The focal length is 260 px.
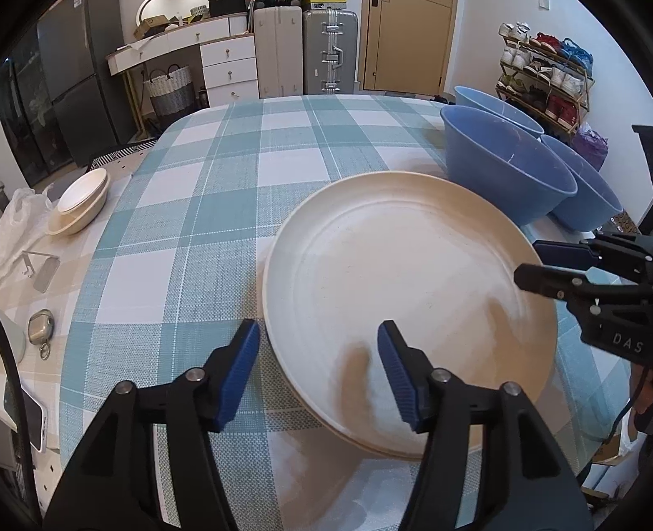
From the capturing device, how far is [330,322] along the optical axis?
0.180 metres

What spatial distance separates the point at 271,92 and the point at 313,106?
65.81 inches

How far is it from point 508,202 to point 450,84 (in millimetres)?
3047

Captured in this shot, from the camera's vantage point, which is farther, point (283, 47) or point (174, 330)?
point (283, 47)

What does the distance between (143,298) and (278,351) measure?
0.541ft

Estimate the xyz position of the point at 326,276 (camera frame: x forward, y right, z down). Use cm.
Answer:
(20.0, 0.0, 0.9)

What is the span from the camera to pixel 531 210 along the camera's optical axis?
0.694 ft

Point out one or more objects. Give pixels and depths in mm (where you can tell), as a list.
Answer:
- large cream plate [408, 285]: 207 mm
- phone [33, 418]
- key fob [40, 326]
- white bag [12, 230]
- checked tablecloth [242, 164]: 342 mm

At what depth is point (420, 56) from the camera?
1906mm

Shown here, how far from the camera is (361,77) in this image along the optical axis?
2081mm

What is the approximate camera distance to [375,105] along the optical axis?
53.2 cm

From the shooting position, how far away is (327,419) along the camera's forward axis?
0.117m

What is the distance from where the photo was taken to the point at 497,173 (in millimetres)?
201

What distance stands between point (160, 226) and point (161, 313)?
0.124 metres

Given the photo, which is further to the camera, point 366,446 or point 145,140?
point 145,140

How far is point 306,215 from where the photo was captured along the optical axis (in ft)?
0.682

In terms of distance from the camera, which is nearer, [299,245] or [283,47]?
[299,245]

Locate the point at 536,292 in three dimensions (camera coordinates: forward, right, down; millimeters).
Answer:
(166, 184, 25)
